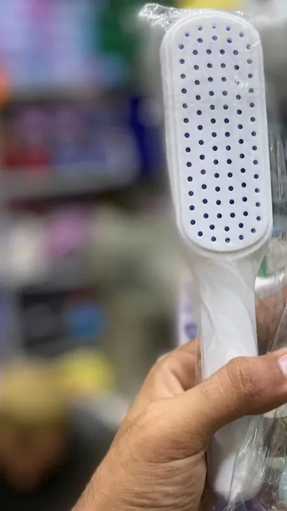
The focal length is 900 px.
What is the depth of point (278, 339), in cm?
45.7
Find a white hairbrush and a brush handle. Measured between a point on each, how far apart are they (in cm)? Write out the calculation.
White hairbrush: at (218, 190), depth: about 41.8 cm
Brush handle: at (221, 349), depth: about 42.8 cm
Gap in the image plane: about 7.5 cm
Depth gap = 42.8 - 41.8 = 1.0 cm
Straight-line distance = sqrt(gap in the image plane^2 + depth gap^2) = sqrt(7.5^2 + 1.0^2) = 7.6 cm
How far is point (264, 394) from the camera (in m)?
0.404
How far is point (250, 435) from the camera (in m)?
0.435
